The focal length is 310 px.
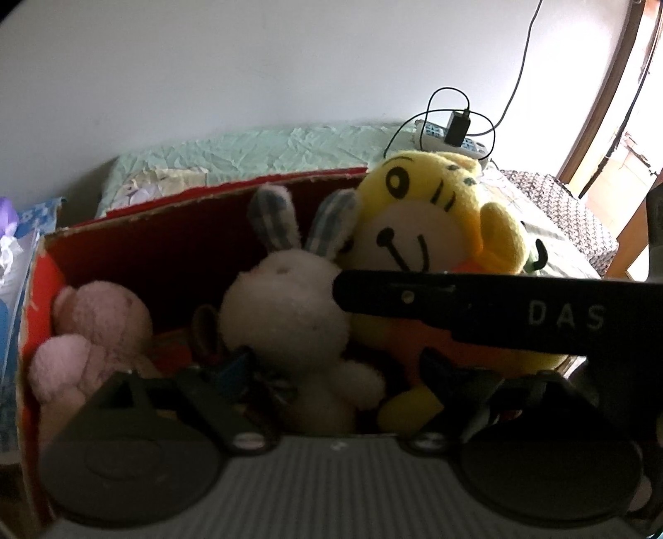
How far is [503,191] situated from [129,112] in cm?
71.6

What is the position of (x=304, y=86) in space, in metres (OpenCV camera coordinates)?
(-0.067, -0.349, 0.497)

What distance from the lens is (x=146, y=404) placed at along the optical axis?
6.8 centimetres

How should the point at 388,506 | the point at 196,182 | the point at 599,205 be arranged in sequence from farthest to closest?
1. the point at 599,205
2. the point at 196,182
3. the point at 388,506

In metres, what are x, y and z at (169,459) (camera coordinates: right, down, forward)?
(-0.035, 0.038, 0.047)

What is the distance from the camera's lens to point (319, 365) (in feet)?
0.495

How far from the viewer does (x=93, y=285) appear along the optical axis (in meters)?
0.131

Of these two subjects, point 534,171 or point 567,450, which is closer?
point 567,450

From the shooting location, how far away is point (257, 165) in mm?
436

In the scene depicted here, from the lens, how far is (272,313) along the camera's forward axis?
0.460ft

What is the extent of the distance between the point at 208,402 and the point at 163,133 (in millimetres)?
536

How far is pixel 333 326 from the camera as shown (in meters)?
0.150

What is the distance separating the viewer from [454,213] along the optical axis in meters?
0.151

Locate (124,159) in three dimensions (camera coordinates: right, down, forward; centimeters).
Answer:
(-37.3, -19.7, 40.5)

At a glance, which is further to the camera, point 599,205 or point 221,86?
point 599,205

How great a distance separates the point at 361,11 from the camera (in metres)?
0.410

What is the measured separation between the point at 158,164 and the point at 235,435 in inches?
18.82

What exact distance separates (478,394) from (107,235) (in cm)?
19.8

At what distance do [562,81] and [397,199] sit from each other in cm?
111.8

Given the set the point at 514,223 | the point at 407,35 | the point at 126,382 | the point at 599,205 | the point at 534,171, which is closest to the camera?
the point at 126,382

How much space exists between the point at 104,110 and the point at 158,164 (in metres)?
0.160

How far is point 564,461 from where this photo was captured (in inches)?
1.69

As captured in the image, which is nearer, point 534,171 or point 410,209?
point 410,209
